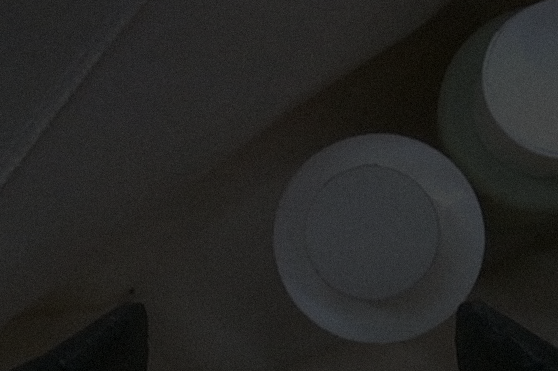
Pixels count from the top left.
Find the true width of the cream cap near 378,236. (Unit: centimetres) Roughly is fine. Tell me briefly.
7 cm
